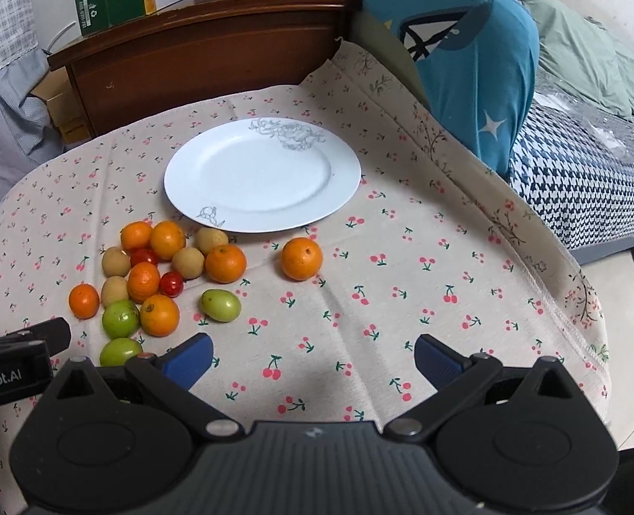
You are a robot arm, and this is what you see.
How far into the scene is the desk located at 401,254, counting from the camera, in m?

0.265

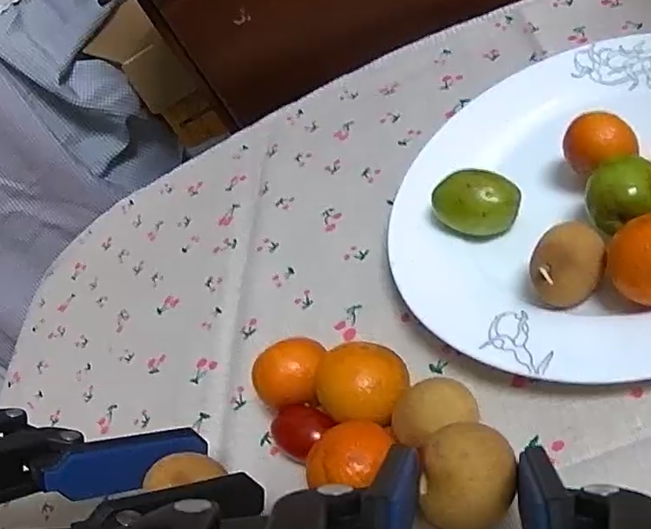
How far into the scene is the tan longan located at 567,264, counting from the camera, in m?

0.205

